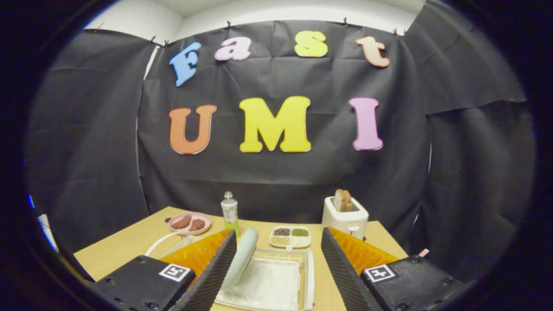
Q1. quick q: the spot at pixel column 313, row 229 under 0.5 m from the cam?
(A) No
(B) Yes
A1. (A)

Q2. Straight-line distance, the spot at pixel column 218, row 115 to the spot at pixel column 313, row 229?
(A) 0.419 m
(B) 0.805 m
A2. (B)

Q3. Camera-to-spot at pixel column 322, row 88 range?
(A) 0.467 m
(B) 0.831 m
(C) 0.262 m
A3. (B)

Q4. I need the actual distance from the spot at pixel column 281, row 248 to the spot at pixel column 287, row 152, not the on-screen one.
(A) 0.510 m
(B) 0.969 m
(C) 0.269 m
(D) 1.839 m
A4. (A)

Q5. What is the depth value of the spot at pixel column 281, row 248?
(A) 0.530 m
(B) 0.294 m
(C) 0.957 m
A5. (A)

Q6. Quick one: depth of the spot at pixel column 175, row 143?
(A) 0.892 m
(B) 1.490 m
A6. (A)

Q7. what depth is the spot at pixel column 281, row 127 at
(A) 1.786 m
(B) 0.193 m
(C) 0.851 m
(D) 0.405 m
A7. (C)

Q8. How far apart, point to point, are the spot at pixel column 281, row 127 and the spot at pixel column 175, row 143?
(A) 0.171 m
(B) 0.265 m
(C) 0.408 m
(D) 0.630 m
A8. (D)

